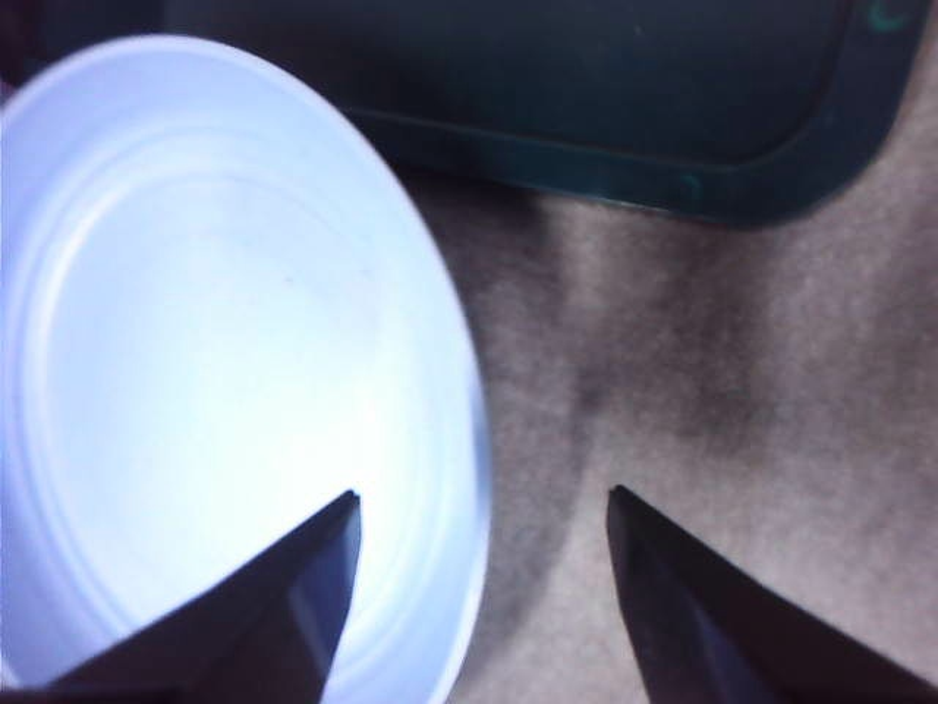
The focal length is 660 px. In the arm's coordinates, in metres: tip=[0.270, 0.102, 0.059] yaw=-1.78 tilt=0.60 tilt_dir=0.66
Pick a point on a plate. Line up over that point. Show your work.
Plate: at (239, 345)
Going straight down, the gripper lands at: (553, 477)
Error right in the picture: about -0.090 m
Error up in the picture: about 0.030 m
Picture right, in the arm's axes = (cos(yaw), sin(yaw)) = (cos(-1.78), sin(-1.78)) = (-0.208, -0.978)
Picture up, in the arm's axes = (-sin(yaw), cos(yaw)) = (0.978, -0.208)
Move = error right * picture right + error up * picture up = -0.090 * (-0.208, -0.978) + 0.030 * (0.978, -0.208) = (0.048, 0.082) m
Target = tip + move = (0.270, 0.102) + (0.048, 0.082) = (0.318, 0.184) m
Distance to move = sqrt(0.048^2 + 0.082^2) = 0.095 m
Lined up to begin with (within 0.02 m)? 0.095 >= 0.02, so no
